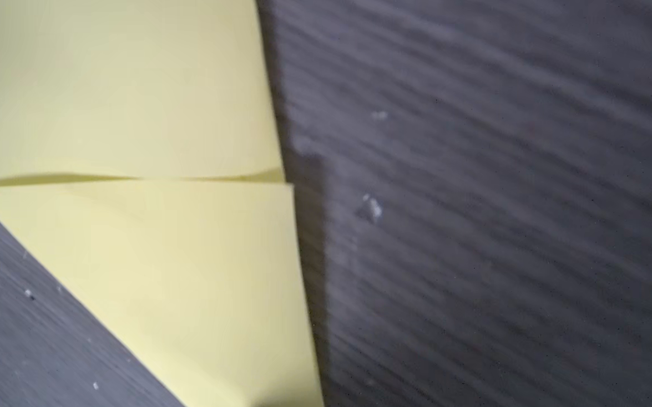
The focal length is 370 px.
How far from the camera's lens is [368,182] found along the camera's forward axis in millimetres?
71

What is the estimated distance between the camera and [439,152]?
0.07 metres

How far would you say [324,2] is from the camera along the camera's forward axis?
65mm

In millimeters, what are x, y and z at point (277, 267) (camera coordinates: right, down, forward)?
(-11, 13, 78)

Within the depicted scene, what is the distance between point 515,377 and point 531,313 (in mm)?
12

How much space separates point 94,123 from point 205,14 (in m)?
0.04

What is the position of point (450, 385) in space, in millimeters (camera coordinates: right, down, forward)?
(24, 34, 76)

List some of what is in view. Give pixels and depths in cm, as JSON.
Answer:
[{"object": "paper", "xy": [124, 80], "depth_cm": 7.2}]

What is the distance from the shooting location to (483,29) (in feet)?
0.20

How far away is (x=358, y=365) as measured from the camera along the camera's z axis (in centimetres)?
8.1

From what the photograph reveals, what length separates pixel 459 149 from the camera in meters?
0.07

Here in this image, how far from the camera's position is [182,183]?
2.99 inches

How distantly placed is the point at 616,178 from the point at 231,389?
8.6 cm

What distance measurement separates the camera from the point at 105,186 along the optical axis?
8.1 centimetres

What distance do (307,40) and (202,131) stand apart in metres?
0.03
